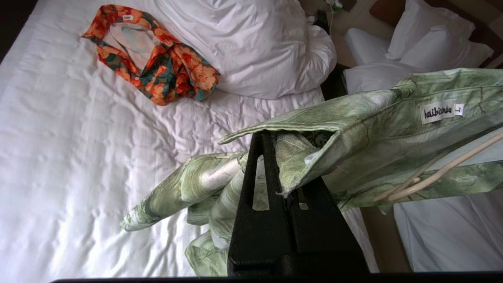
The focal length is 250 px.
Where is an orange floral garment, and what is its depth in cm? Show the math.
Pixel: (157, 59)
Endpoints: (96, 15), (204, 98)
Size in pixels = √((204 − 96)² + (98 − 15)²) = 136 px
True size ≈ 44.8 cm
Distance from the camera = focal length × true size ÷ size in pixels = 250 × 44.8 ÷ 136 = 82.4 cm
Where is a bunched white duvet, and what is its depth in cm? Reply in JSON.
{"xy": [255, 47], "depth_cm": 90.5}
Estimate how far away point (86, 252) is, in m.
0.55
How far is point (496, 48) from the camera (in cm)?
216.2
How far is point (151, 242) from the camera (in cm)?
61.5
